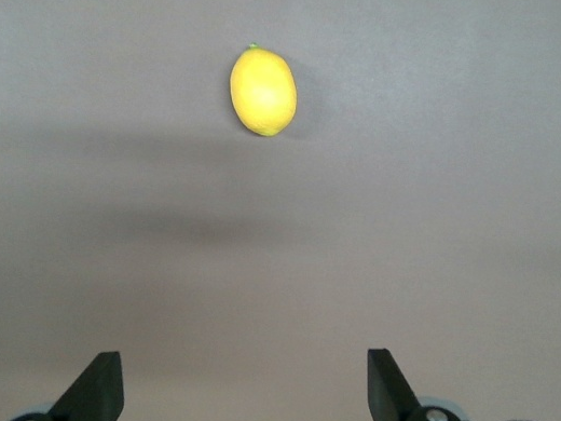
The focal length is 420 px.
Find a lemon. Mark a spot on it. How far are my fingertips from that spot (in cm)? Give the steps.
Where the fingertips would meet: pixel (245, 355), depth ≈ 16.4 cm
Lemon: pixel (262, 82), depth ≈ 38.6 cm
Ahead = object depth - fingertip depth = 38.6 - 16.4 = 22.2 cm
Right of the fingertips ≈ 0.1 cm
Down from the fingertips ≈ -17.2 cm
Distance = sqrt(ahead^2 + right^2 + down^2) = sqrt(22.2^2 + 0.1^2 + (-17.2)^2) = 28.1 cm
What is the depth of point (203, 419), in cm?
52.2
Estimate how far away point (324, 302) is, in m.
0.483
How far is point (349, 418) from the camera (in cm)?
51.7
